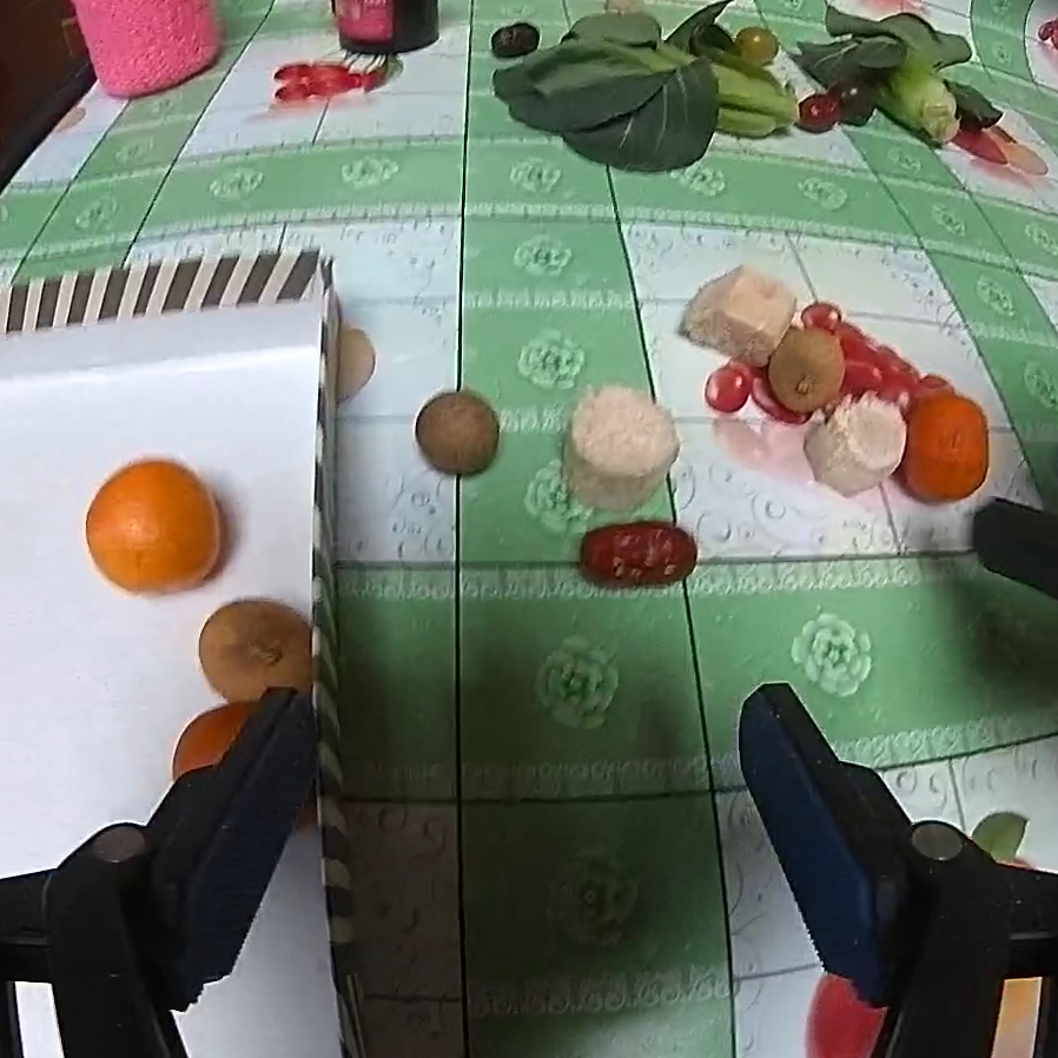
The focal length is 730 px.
In the image, the orange at 947,445 is, relative to the red date, on the right.
To get the red date at 637,554 to the position of the kiwi at 456,432, move it in camera terms 44 millimetres left, 30 millimetres up and 12 millimetres forward.
